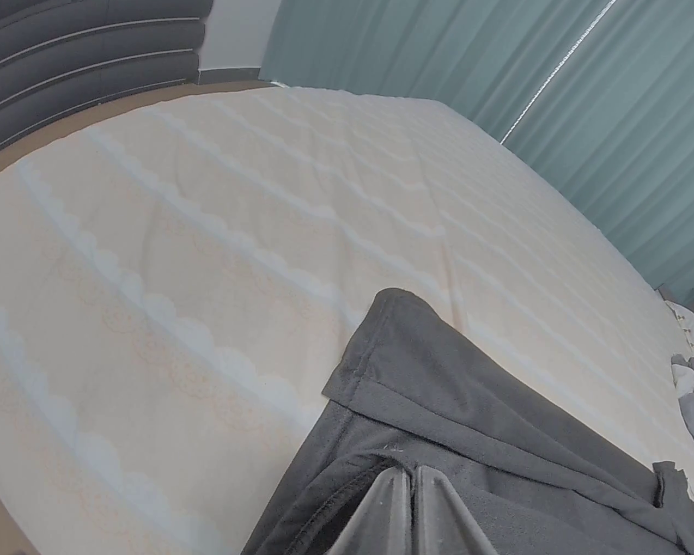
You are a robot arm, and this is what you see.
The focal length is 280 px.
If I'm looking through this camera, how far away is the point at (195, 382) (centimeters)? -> I'd estimate 13.5 centimeters.
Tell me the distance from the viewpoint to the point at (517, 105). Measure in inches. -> It's about 44.9 inches away.
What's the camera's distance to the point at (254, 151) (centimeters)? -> About 30.4 centimeters.
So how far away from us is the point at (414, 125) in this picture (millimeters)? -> Close to 615 millimeters.
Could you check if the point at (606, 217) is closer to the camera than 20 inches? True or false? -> false
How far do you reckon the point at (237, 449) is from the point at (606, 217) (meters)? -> Just about 1.773 meters.
